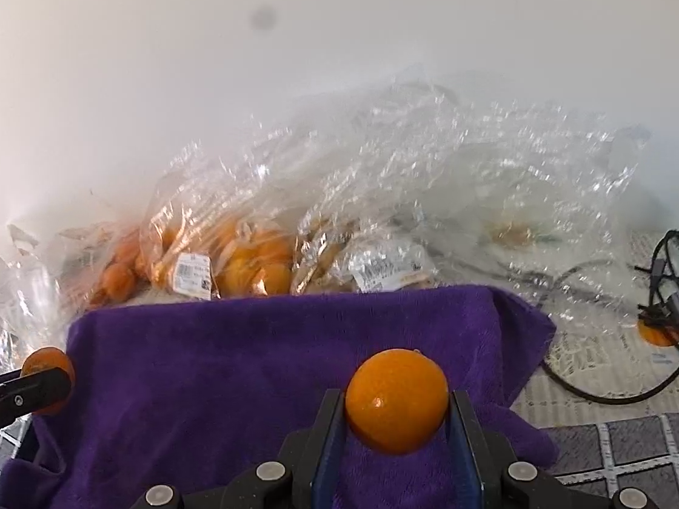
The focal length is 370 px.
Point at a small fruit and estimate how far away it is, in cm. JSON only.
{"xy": [396, 398], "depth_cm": 10.2}
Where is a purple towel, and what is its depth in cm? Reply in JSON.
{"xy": [188, 395], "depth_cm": 22.4}
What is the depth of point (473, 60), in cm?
25.9
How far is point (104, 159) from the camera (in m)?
0.334
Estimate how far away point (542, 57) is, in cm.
24.8
